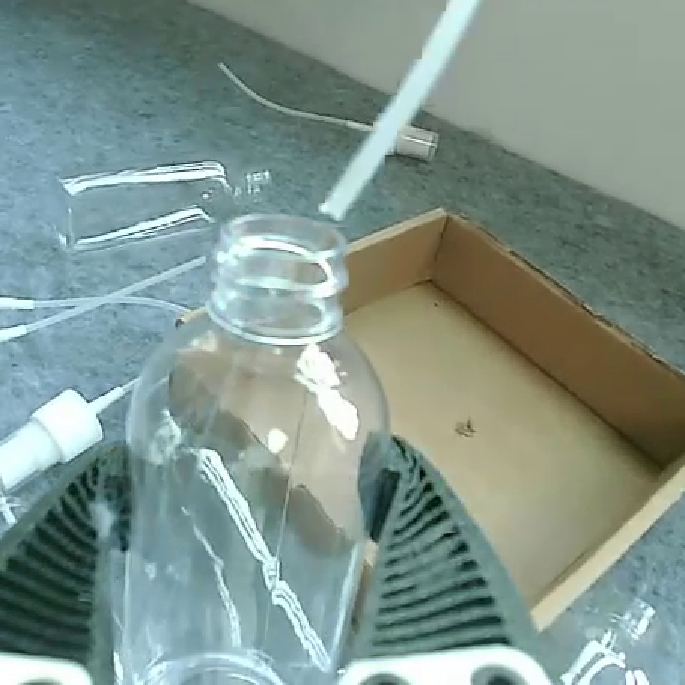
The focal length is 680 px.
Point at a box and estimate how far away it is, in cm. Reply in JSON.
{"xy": [494, 401], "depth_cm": 29.9}
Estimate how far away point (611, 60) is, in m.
0.398
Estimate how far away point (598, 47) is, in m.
0.399
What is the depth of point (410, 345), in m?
0.315
